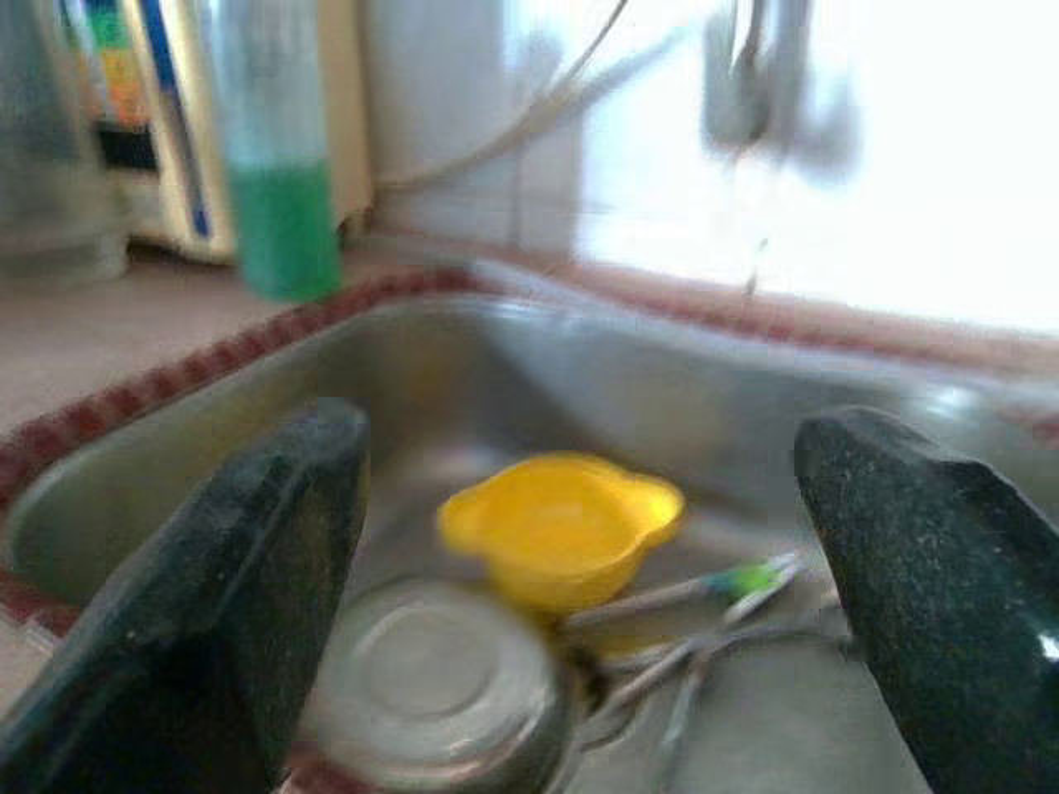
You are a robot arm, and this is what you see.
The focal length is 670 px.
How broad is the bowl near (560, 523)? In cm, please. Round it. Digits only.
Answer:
10
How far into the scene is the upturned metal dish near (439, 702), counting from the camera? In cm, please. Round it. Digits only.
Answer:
31
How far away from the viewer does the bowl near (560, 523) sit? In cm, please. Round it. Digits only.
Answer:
39
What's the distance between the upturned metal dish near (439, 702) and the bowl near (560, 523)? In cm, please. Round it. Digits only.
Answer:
12
